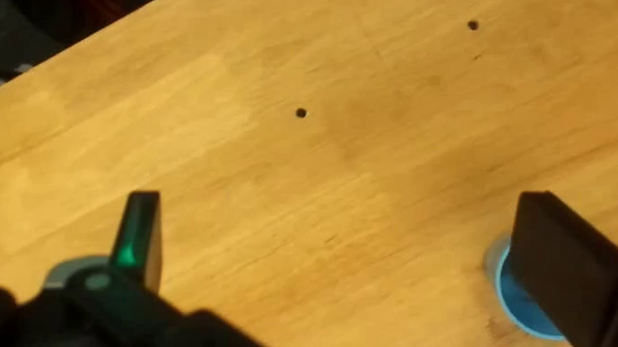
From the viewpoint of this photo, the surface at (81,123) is 577 mm away.
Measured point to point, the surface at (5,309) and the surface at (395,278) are 483 mm apart.
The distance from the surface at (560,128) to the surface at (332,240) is 202 mm.
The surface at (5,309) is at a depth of 100 mm.
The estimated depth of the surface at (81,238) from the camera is 580 mm.
